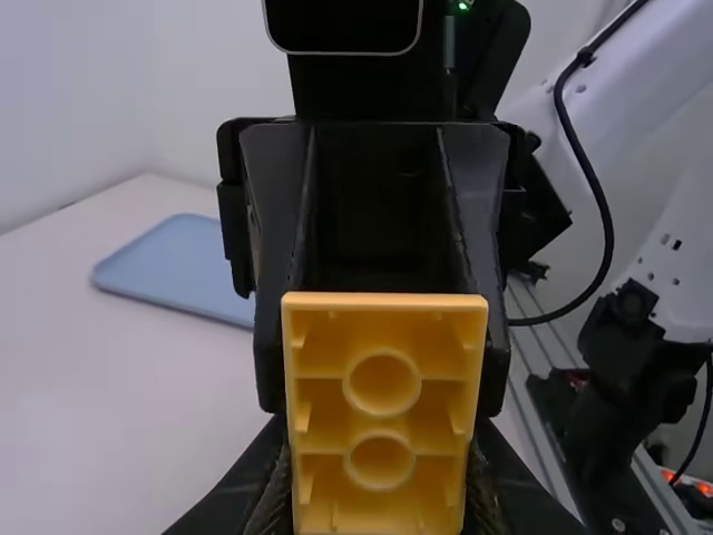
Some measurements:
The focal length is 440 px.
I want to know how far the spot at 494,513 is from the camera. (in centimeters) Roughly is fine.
6
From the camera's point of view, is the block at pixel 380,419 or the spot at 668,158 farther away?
spot at 668,158
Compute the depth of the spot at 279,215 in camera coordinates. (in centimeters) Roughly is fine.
9
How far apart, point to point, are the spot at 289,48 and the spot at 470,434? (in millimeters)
110
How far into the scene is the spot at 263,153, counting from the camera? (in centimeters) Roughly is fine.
11
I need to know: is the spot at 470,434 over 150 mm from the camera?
No
